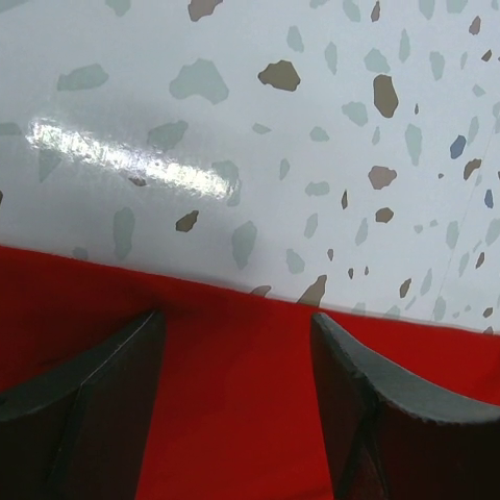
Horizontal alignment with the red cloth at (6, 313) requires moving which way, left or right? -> left
